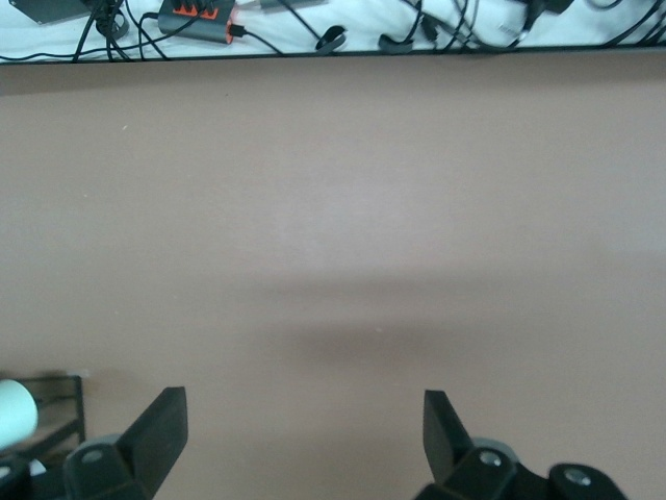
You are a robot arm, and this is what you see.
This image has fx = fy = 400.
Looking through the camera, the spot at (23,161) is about 22.1 in away.
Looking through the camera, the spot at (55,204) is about 22.2 in away.
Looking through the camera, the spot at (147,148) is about 21.9 in away.
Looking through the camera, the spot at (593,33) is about 20.7 in away.
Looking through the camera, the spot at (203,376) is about 22.2 in away.
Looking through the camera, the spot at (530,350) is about 21.5 in away.
